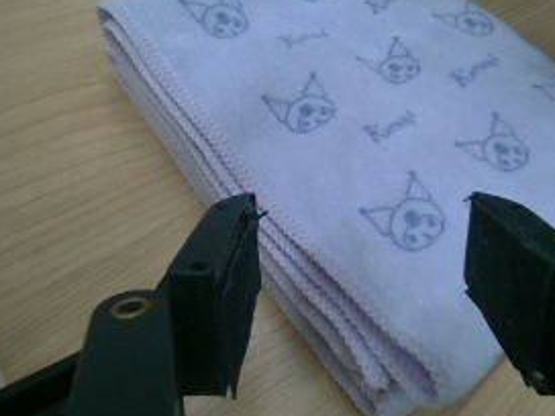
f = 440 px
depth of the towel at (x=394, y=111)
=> roughly 177 mm
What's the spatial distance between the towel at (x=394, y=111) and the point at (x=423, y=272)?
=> roughly 72 mm
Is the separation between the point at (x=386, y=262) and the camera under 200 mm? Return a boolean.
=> true
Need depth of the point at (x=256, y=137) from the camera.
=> roughly 162 mm
